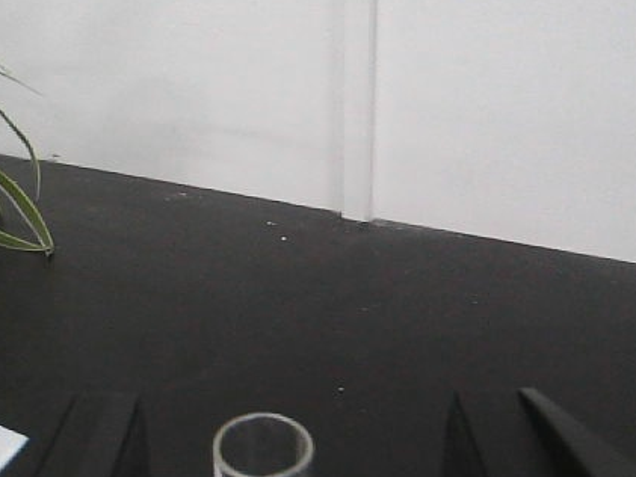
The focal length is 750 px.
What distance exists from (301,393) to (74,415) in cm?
35.8

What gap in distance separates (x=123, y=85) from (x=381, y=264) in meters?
0.37

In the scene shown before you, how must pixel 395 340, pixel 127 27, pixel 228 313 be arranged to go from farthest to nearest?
pixel 127 27, pixel 228 313, pixel 395 340

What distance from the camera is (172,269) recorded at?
61.6 cm

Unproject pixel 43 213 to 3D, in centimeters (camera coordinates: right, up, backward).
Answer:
(-27.3, 2.5, -73.6)

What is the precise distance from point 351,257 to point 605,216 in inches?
8.34

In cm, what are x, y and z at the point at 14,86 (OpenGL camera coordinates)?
(-36.0, 18.0, -88.1)

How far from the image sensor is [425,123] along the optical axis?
2.196ft

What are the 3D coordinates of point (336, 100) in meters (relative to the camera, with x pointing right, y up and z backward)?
(0.017, 0.129, -0.700)

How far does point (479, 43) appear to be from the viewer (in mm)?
624

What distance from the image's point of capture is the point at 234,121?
75.9cm

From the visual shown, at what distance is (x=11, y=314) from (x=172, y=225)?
0.647 feet

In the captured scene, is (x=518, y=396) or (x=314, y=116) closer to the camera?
(x=518, y=396)

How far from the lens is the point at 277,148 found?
74.9 cm

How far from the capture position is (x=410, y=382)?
1.531 feet

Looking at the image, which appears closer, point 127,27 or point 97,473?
point 97,473

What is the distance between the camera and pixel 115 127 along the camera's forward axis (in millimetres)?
836

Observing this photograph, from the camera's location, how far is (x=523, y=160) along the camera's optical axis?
642mm

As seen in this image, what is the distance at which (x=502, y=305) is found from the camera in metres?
0.56

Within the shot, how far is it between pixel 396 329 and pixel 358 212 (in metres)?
0.21

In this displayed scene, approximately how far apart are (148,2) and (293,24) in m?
0.17

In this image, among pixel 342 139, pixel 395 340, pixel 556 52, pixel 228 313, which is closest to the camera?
pixel 395 340

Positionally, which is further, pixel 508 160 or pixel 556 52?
pixel 508 160
